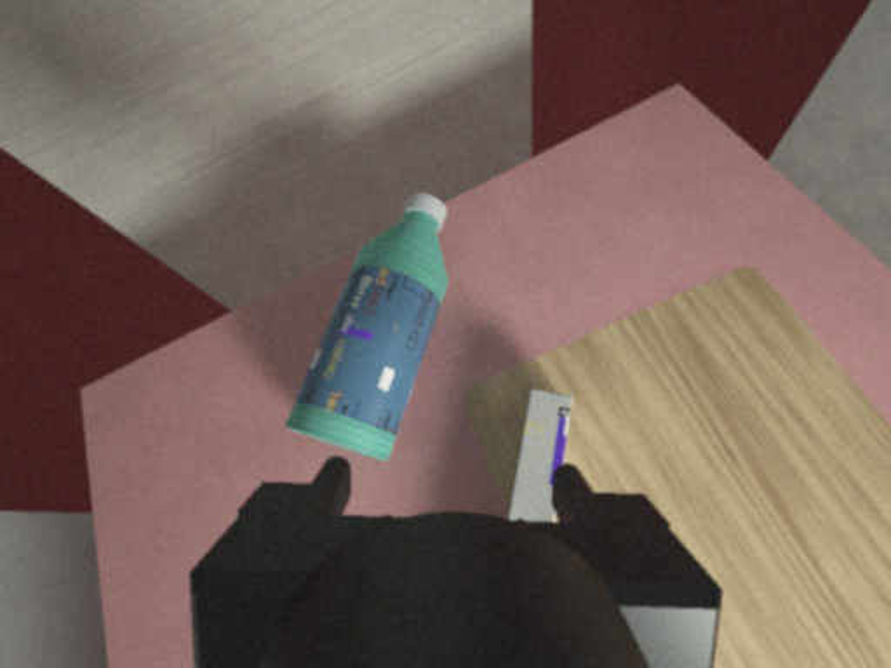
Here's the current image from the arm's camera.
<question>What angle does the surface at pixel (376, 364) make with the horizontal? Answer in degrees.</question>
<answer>Approx. 34°.</answer>
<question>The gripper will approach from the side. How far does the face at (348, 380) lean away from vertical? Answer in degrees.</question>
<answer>Approx. 77°.</answer>
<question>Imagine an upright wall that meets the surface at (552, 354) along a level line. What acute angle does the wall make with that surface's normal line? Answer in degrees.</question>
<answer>Approx. 2°.</answer>
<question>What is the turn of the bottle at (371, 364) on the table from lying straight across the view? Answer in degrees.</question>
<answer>Approx. 72°.</answer>
